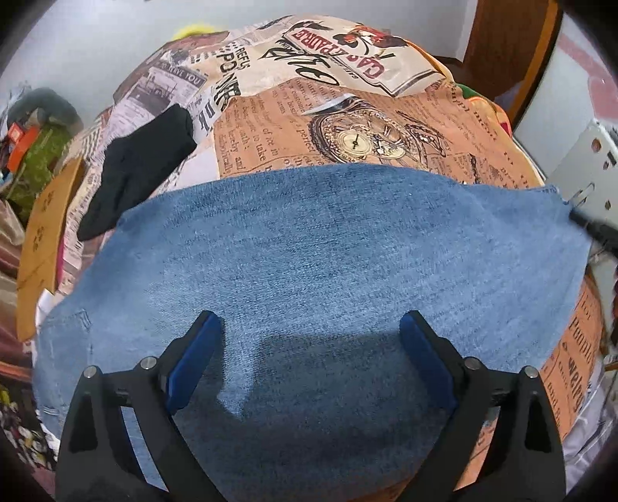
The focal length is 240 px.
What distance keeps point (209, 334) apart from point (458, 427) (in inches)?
4.07

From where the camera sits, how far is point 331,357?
10.6 cm

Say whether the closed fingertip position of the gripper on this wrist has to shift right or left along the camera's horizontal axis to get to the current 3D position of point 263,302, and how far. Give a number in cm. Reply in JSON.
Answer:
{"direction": "left", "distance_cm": 2.5}

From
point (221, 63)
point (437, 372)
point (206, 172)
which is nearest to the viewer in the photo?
point (437, 372)

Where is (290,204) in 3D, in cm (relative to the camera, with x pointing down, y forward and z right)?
(-2.8, 14.9, -1.3)

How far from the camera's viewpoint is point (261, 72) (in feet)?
0.925

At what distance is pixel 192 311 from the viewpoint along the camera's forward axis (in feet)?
0.389

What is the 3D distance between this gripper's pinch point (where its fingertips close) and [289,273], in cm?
2.4

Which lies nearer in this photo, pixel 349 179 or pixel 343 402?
pixel 343 402

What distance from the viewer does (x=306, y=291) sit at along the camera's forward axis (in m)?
0.124

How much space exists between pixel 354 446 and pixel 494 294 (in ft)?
0.410

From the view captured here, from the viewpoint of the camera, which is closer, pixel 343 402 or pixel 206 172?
pixel 343 402

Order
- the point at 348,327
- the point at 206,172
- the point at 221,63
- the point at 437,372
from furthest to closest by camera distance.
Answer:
the point at 221,63, the point at 206,172, the point at 348,327, the point at 437,372

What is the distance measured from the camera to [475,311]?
0.114 m

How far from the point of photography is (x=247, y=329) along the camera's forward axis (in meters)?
0.114

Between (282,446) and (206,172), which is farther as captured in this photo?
(206,172)

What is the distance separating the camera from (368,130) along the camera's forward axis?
0.744ft

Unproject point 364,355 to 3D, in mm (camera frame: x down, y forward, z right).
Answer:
(52, 105, 26)

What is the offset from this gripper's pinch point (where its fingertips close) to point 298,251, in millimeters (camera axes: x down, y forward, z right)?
(-33, 4, -6)

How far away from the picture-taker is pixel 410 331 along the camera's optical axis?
99 millimetres

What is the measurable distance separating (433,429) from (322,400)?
0.061m

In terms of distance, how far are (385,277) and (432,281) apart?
0.029 meters

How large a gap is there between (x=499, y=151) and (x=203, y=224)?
15.84 inches

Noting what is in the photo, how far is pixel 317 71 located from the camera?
0.921ft

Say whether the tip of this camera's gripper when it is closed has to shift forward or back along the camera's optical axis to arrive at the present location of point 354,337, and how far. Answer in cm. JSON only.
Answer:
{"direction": "back", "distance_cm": 2.0}

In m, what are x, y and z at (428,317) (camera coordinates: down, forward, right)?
(0.037, 0.113, 0.064)

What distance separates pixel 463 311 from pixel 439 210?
7.4 cm
